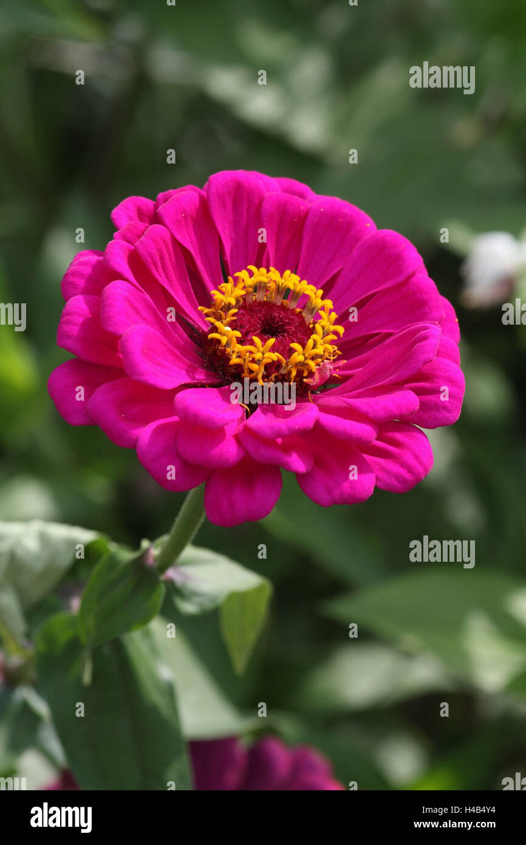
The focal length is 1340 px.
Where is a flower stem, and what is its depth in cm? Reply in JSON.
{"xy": [182, 528], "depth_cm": 23.2}
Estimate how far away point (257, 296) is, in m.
0.26
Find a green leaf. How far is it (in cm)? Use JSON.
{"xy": [112, 710], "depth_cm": 25.4}
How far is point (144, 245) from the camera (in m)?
0.23
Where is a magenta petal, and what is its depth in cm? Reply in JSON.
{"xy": [195, 234], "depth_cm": 25.0}
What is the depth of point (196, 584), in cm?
24.3
